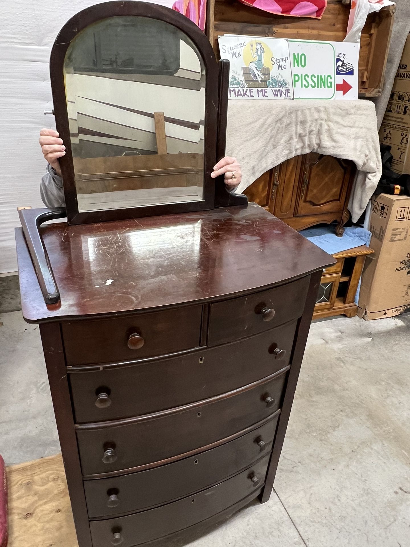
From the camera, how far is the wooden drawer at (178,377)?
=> Depth: 5.3 ft.
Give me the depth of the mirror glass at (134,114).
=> Depth: 5.7 ft.
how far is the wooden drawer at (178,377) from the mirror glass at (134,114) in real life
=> 2.6 ft or so.
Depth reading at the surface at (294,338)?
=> Approximately 6.0 ft.
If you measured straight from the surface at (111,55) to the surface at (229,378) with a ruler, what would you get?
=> I get 3.3 ft.
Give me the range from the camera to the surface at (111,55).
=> Close to 5.4 ft.
